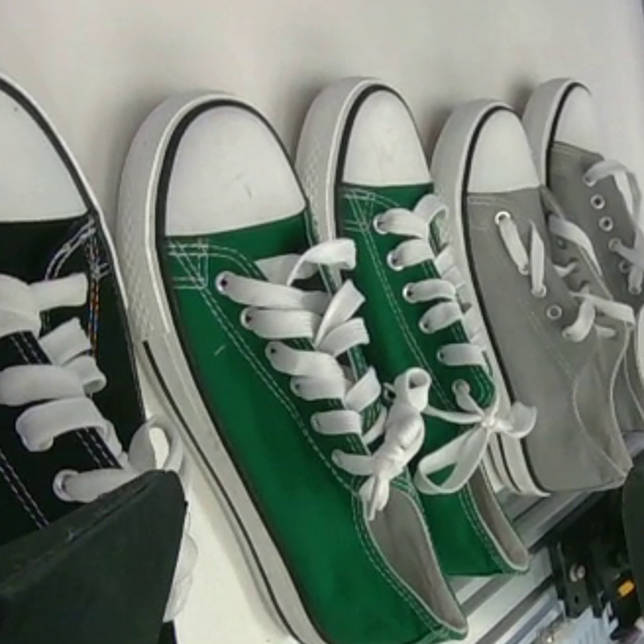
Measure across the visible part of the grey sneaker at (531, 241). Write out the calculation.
True size ≈ 24.2 cm
Edges: (503, 104), (583, 488)
Size in pixels = √((583 − 503)² + (488 − 104)²) = 392 px
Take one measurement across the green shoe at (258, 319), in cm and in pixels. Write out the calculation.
True size ≈ 24.6 cm
Edges: (151, 117), (428, 639)
Size in pixels = √((428 − 151)² + (639 − 117)²) = 591 px
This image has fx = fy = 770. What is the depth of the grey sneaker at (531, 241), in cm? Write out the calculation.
Distance = focal length × true size ÷ size in pixels = 770 × 24.2 ÷ 392 = 47.5 cm
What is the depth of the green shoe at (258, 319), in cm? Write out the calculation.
Distance = focal length × true size ÷ size in pixels = 770 × 24.6 ÷ 591 = 32.1 cm
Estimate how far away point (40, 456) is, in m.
0.219
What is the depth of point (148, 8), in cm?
31.9
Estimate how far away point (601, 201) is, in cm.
51.3
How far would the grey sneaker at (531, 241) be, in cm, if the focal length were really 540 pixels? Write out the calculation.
Distance = focal length × true size ÷ size in pixels = 540 × 24.2 ÷ 392 = 33.3 cm
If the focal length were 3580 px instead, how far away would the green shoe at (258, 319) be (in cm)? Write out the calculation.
Distance = focal length × true size ÷ size in pixels = 3580 × 24.6 ÷ 591 = 149.0 cm
